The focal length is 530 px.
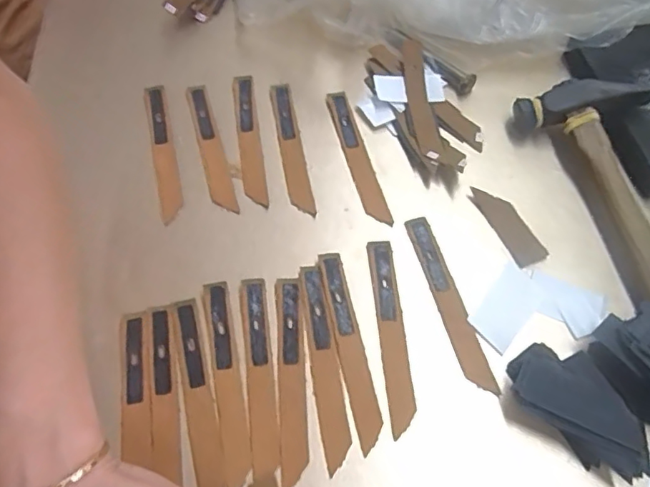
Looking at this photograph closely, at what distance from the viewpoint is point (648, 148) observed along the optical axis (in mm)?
390

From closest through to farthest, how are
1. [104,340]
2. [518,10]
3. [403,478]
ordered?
1. [403,478]
2. [104,340]
3. [518,10]

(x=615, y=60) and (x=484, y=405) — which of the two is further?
(x=615, y=60)

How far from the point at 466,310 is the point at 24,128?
0.942 ft

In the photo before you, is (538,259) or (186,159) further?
(186,159)

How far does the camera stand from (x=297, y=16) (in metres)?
0.472

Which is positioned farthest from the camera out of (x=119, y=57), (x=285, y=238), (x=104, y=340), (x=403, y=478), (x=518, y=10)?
(x=119, y=57)

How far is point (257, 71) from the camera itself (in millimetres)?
447

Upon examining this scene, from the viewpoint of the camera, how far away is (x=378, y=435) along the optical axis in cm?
31.2

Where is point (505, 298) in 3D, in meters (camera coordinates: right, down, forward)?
(0.118, 0.036, 0.350)

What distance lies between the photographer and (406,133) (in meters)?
0.412

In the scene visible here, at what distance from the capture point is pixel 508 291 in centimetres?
35.2

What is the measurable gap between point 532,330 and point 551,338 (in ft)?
0.042

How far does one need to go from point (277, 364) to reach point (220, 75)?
0.821 feet

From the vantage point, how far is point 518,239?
372mm

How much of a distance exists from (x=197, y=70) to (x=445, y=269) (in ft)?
0.865

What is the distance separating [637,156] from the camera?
1.274ft

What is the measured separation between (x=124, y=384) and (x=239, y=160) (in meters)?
0.179

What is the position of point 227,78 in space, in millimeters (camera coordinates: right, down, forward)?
(-81, -136, 442)

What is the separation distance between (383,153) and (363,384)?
177 mm

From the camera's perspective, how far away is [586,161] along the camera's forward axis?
15.24 inches

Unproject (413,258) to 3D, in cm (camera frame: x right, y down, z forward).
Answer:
(6.1, 1.0, 36.8)

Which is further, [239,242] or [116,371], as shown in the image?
[239,242]
